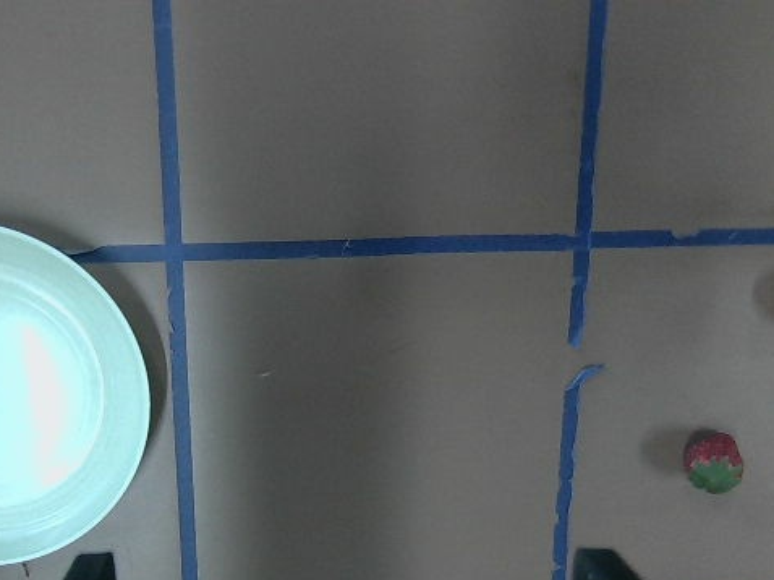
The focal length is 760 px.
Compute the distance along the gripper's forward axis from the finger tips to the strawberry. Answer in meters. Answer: 0.291
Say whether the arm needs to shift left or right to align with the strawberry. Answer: right
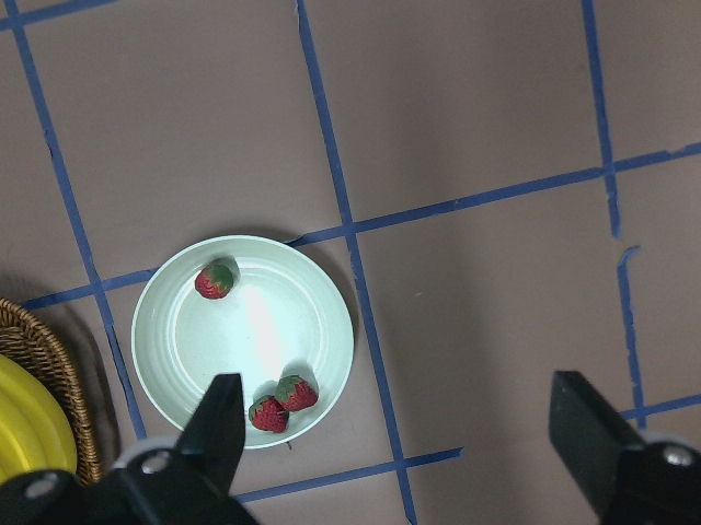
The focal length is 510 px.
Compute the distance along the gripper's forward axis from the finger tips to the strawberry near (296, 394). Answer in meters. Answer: 0.274
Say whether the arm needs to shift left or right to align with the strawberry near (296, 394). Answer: left
